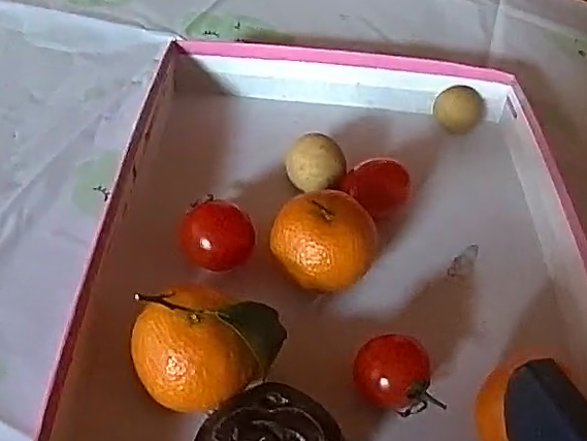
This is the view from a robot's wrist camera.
After rotating the image 180 degrees, does the pale round fruit at <316, 164> appear to the left of the cherry tomato at <219, 234>?
yes
Using screen coordinates where y increases downward, is the dy needed to move a cursor from the cherry tomato at <219, 234> to the pale round fruit at <316, 164> negative or positive?
negative
Is it wrong to say the cherry tomato at <219, 234> isn't to the right of the pale round fruit at <316, 164>?
no
